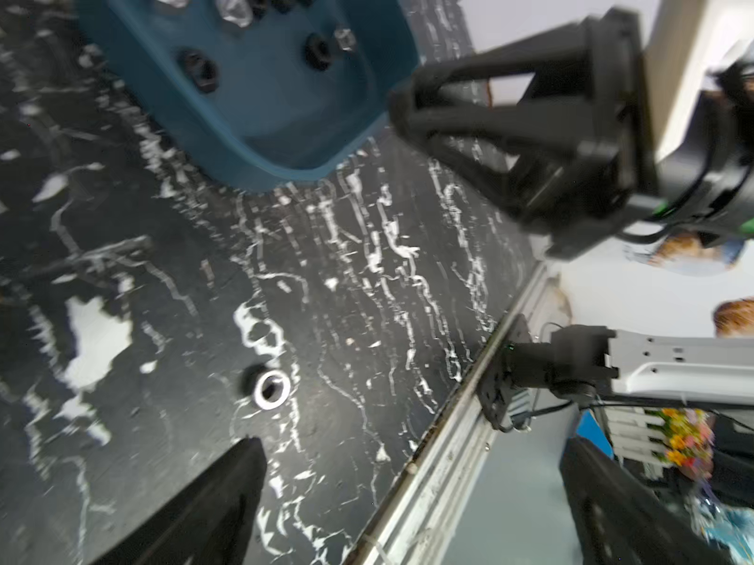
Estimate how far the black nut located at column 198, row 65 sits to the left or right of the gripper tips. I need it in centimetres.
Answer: Should be 14.1 cm left.
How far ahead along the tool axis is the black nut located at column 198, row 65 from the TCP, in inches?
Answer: Roughly 7.0 in ahead of the tips.
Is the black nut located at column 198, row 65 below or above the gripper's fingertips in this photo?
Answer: In the photo, the black nut located at column 198, row 65 is above the gripper's fingertips.
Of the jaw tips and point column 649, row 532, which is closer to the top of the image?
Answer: The jaw tips are nearer the top of the image than point column 649, row 532.
